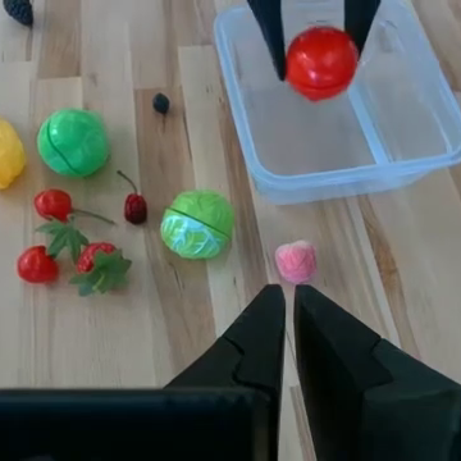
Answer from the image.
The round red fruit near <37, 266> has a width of 0.025 meters.
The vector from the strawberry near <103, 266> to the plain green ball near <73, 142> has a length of 0.095 meters.
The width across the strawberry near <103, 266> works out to 0.035 meters.
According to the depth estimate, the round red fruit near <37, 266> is 0.284 meters from the camera.
